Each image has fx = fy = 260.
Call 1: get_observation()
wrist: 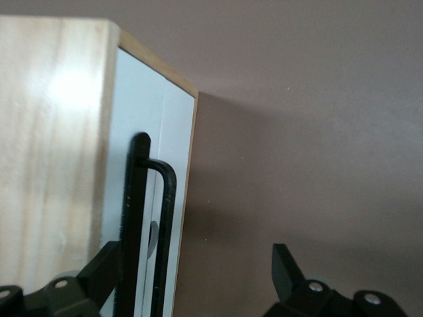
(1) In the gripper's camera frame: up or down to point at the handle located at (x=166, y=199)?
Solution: up
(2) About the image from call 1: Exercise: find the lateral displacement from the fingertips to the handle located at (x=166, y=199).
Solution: left by 26mm
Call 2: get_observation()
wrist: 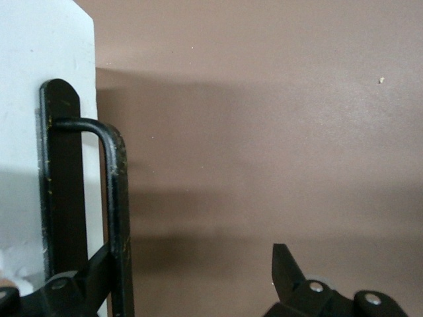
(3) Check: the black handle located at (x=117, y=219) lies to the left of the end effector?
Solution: yes
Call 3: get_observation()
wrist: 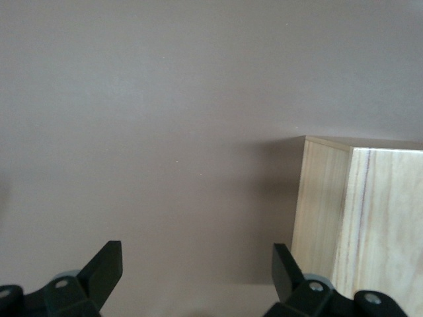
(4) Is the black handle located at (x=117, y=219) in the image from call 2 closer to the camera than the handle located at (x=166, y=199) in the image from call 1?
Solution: yes
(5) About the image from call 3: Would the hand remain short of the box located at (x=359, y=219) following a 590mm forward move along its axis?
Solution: no
